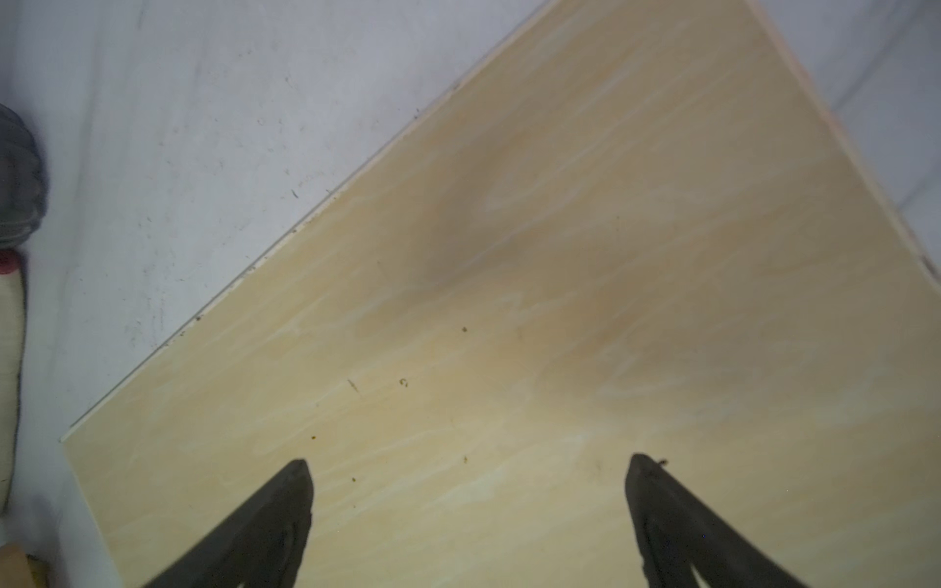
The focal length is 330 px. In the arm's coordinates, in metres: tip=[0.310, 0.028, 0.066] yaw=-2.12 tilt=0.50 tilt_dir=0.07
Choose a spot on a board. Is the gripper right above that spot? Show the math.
Board: at (615, 266)
Where the gripper would land: (502, 402)
Error right in the image: about 0.043 m
Error up in the image: about 0.056 m
Image right, in the arm's axes = (cos(yaw), sin(yaw)) = (cos(-2.12), sin(-2.12)) = (-0.522, -0.853)
Image up, in the arm's axes = (-sin(yaw), cos(yaw)) = (0.853, -0.522)
Move = error right * image right + error up * image up = 0.043 * (-0.522, -0.853) + 0.056 * (0.853, -0.522) = (0.025, -0.066) m
New position = tip + move = (0.310, 0.028) + (0.025, -0.066) = (0.335, -0.038) m
Length of the move = sqrt(0.025^2 + (-0.066)^2) = 0.071 m
Lined up (within 0.02 m)? 0.071 >= 0.02, so no
